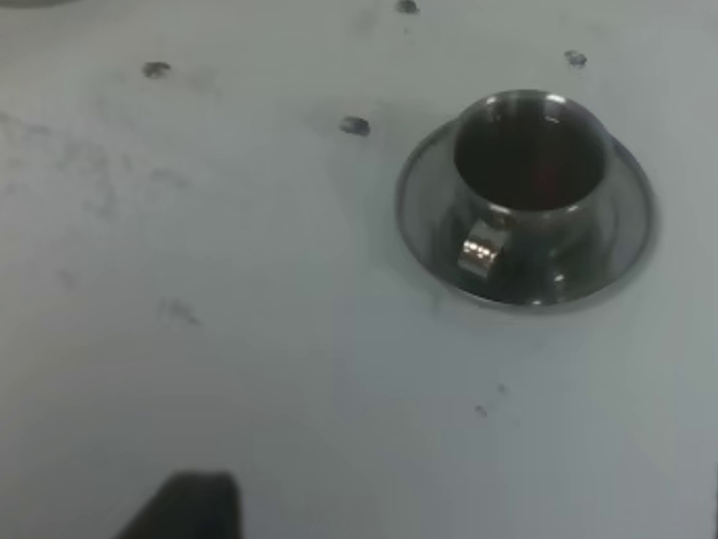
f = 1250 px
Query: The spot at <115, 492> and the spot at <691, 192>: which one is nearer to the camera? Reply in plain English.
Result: It's the spot at <115, 492>.
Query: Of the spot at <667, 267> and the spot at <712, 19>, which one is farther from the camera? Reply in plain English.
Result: Looks like the spot at <712, 19>.
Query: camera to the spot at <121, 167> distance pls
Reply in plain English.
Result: Approximately 48.5 centimeters.
